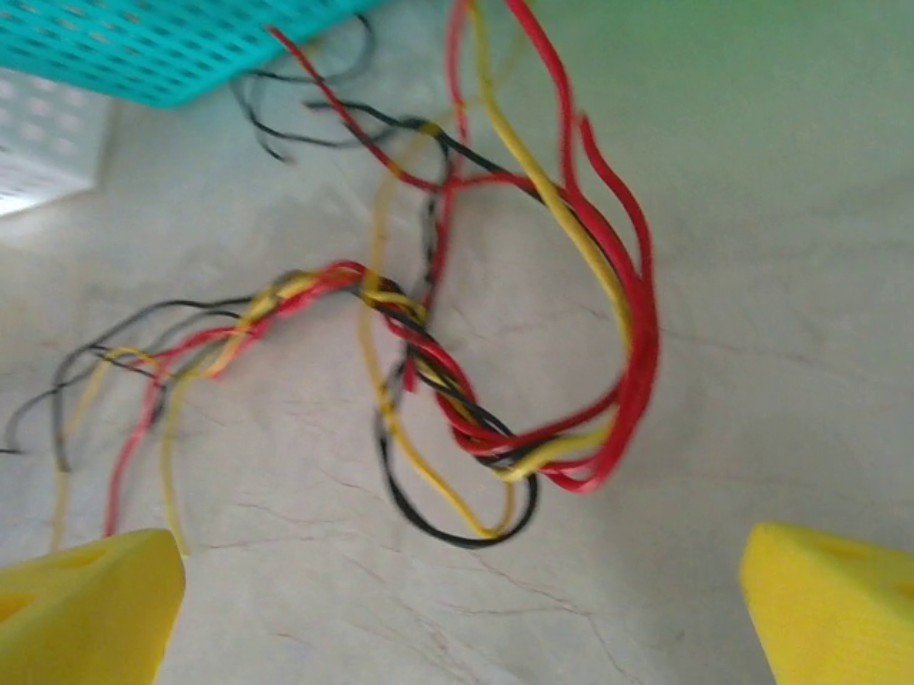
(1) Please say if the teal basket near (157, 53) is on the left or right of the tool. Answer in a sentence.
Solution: Compared with the jaws, the teal basket near (157, 53) is off to the left.
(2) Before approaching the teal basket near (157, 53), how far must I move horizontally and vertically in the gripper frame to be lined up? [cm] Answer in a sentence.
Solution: The in-plane displacement from the gripper axis to the teal basket near (157, 53) amounts to 12.8 cm left and 7.9 cm up.
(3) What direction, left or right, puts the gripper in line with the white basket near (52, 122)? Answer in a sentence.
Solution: The white basket near (52, 122) lies to the gripper's left.
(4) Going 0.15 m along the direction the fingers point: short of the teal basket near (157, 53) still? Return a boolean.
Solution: true
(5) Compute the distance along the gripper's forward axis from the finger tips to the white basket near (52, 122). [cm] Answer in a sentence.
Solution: The approach depth from the fingertips to the white basket near (52, 122) is about 25.6 cm.
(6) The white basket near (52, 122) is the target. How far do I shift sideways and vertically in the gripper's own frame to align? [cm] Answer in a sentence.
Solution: Aligning the claw with the white basket near (52, 122) in the gripper's frame takes 21.9 cm left and 4.8 cm up.
